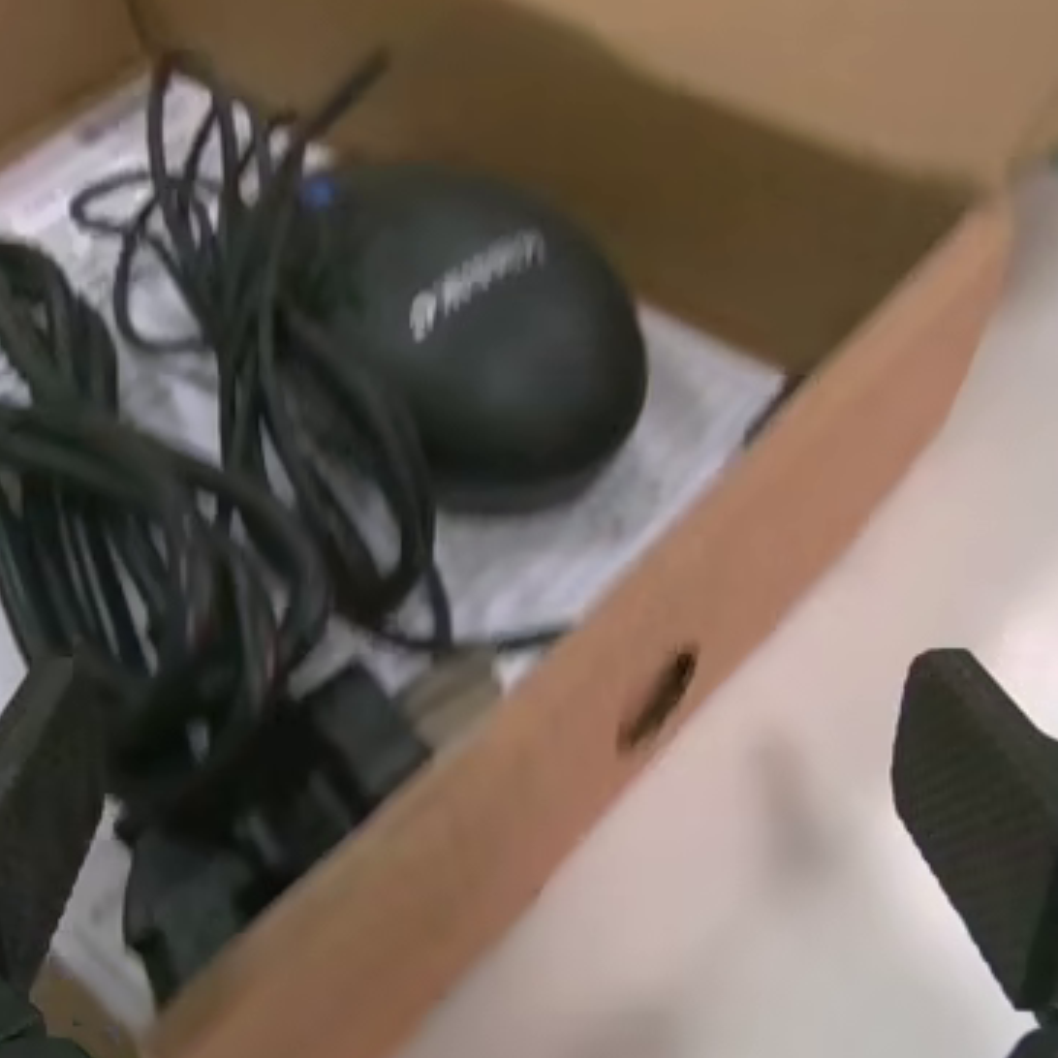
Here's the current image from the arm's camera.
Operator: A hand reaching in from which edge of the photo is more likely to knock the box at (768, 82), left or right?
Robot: Right
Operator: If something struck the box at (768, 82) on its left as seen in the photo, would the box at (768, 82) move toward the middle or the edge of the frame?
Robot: The edge
